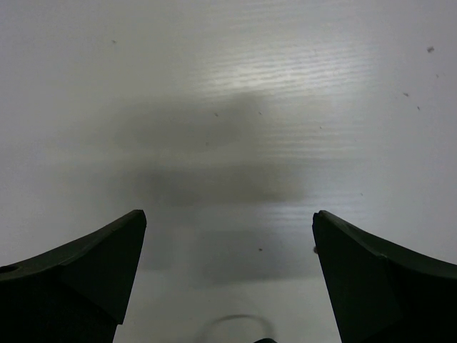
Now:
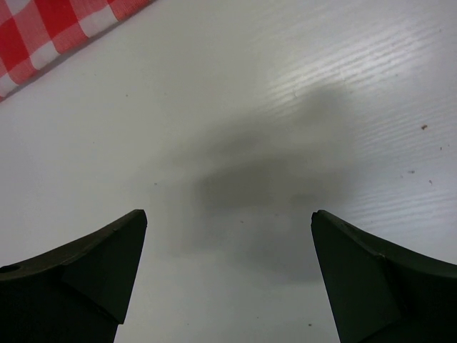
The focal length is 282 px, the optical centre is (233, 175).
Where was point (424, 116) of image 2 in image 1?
[435, 37]
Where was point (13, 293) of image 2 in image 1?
on the gripper
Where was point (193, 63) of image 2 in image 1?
out of view
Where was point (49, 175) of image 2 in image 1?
out of view
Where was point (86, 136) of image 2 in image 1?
out of view
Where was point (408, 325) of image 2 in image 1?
on the gripper
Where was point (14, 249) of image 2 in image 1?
out of view
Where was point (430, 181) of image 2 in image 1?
[419, 108]
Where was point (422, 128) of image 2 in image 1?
[429, 50]
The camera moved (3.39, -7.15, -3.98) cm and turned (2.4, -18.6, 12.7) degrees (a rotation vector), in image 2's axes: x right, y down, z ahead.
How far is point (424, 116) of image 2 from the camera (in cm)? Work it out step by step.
Same point in image 1: (435, 37)
Lens distortion: small
Corrected for the turn = (435, 37) rotated by (-2.4, 18.6, -12.7) degrees = (559, -59)
Shift in y = -59 - 116 = -175 px
Pixels from centre = -59 - 175 = -234 px
Depth = (focal length * move down - pixels from centre * move ahead) / shift = (282 * (-7.15) - (-234) * (-3.98)) / (-175) = (-2016.3 - 931.32) / (-175) = -2947.62 / (-175) = 16.8 cm
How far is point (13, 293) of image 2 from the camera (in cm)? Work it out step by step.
Same point in image 1: it moves with the camera, so can't triangulate
Depth: about 5.9 cm
